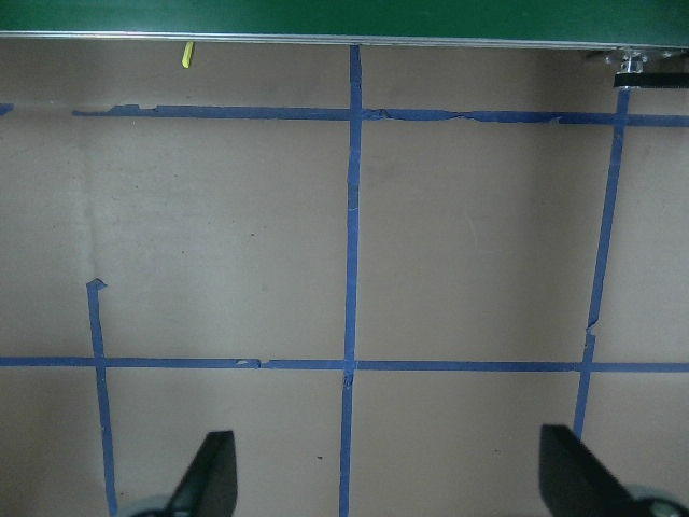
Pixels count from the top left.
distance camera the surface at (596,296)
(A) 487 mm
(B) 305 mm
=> A
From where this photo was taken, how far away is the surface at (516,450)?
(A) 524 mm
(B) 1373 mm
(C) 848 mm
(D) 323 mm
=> A
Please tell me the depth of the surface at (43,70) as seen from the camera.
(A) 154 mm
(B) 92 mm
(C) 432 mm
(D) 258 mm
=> C
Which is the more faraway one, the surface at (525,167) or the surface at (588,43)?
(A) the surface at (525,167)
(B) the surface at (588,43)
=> A
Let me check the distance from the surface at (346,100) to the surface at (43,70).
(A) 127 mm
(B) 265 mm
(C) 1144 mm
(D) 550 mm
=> B
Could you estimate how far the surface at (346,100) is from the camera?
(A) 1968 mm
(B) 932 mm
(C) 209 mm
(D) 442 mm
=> D
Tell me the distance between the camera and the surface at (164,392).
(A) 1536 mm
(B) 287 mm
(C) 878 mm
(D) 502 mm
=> D
